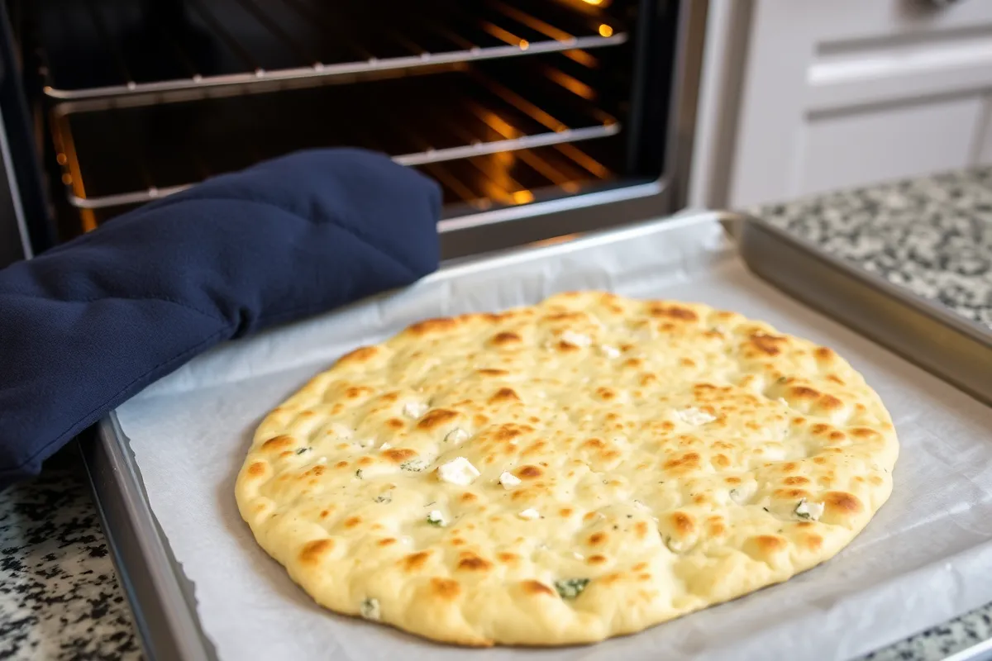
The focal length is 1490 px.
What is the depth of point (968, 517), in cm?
62.8
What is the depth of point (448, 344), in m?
0.718
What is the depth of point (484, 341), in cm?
72.2
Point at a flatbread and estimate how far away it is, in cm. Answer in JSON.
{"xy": [564, 471], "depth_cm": 63.4}
